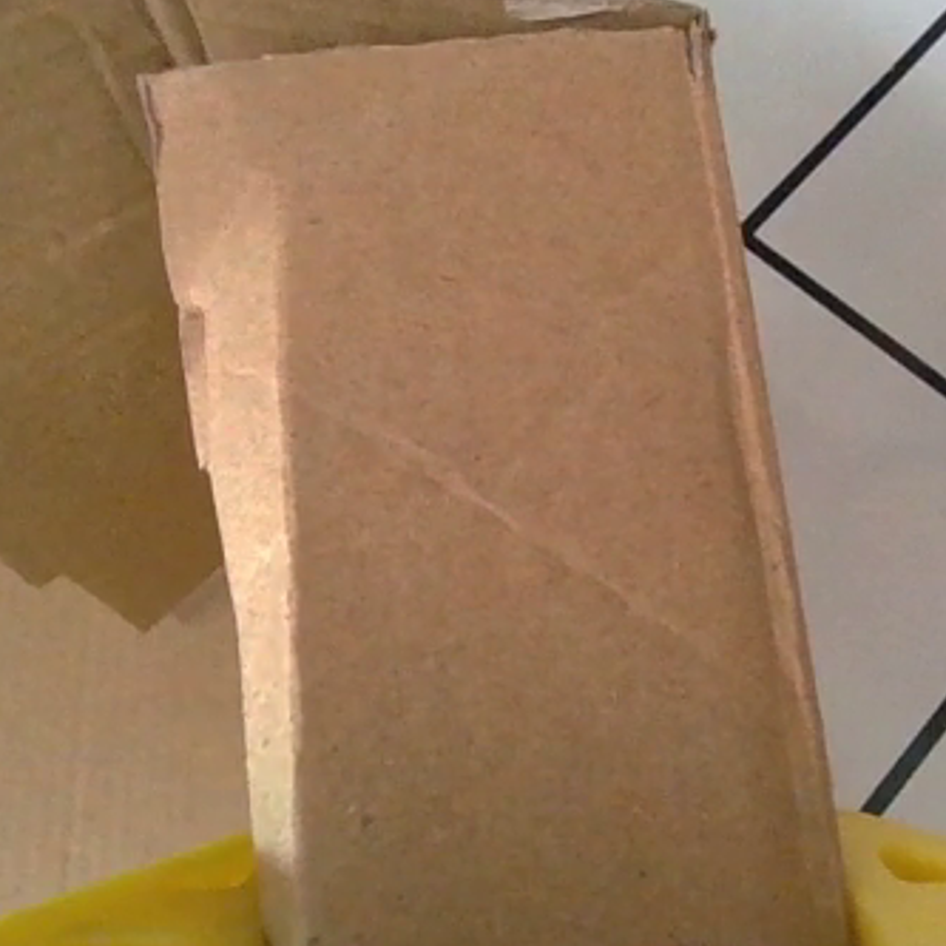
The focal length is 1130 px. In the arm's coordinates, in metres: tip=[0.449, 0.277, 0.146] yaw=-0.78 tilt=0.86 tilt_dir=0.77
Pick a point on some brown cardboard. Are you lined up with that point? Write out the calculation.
Brown cardboard: pixel (538, 762)
Going straight down, the gripper lands at: (566, 874)
Offset right in the image ≈ -0.003 m
Offset up in the image ≈ 0.006 m
Image right, in the arm's axes = (cos(yaw), sin(yaw)) = (cos(-0.78), sin(-0.78)) = (0.711, -0.703)
Image up, in the arm's axes = (-sin(yaw), cos(yaw)) = (0.703, 0.711)
Move = offset right × image right + offset up × image up = -0.003 × (0.711, -0.703) + 0.006 × (0.703, 0.711) = (0.002, 0.006) m
Goal = tip + move = (0.449, 0.277) + (0.002, 0.006) = (0.451, 0.283) m
Distance to move = √(0.002² + 0.006²) = 0.006 m
Lined up (within 0.02 m)? 0.006 < 0.02, so yes
